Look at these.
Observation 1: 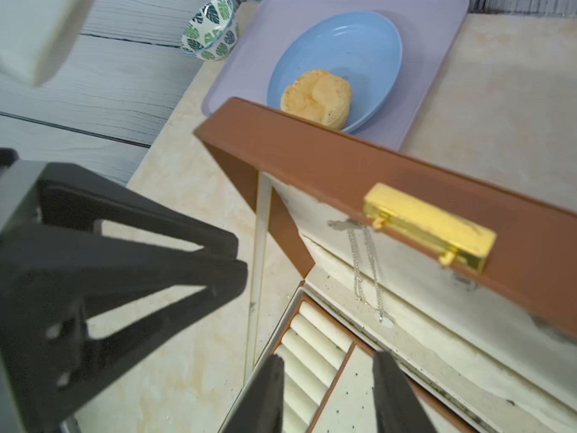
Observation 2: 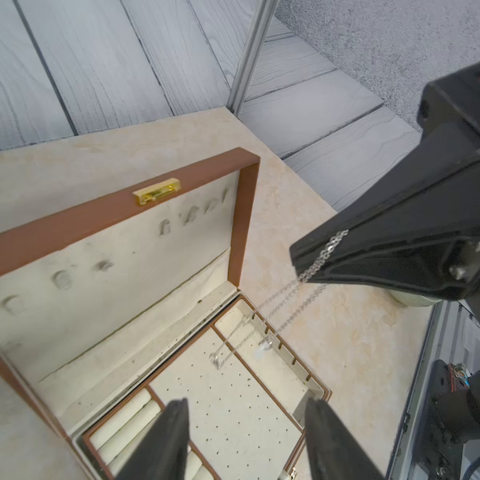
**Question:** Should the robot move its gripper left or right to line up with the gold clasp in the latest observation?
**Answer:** left

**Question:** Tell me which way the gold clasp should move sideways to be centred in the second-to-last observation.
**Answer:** left

